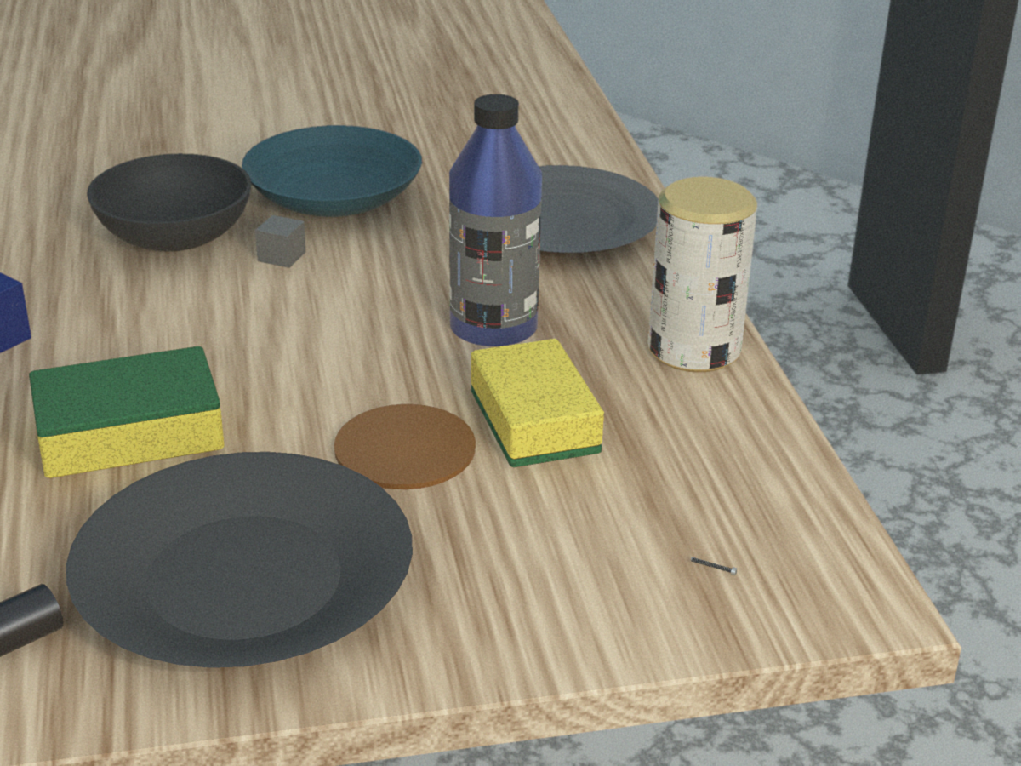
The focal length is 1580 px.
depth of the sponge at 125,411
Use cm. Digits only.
98.0
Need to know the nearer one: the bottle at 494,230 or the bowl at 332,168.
bottle
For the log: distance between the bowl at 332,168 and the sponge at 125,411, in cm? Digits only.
43.5
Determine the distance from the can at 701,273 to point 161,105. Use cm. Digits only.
65.3
